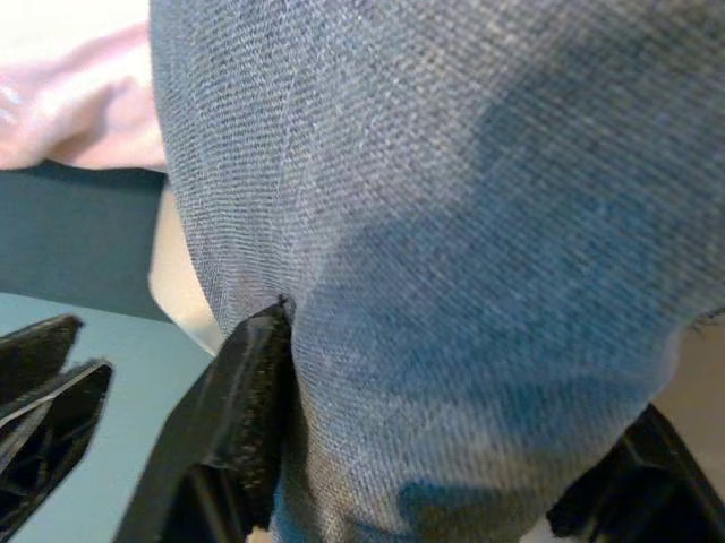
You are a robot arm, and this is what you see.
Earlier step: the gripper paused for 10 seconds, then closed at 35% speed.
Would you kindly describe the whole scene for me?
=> A large piece of blue, denim-like fabric fills most of the view, very close to the camera, with dark gripper parts around its lower edges. On the left there is something pale pink at the top, with a dark grey-blue band and a lighter blue-grey area below it.
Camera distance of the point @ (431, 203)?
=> 2.2 inches
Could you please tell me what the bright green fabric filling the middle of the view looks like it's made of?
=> It's blue, and looks like denim.
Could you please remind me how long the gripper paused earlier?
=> The gripper paused for 10 seconds.
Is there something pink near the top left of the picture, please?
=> Yes, there is a pale pink item near the top left.
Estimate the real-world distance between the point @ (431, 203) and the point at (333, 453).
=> 1.6 inches
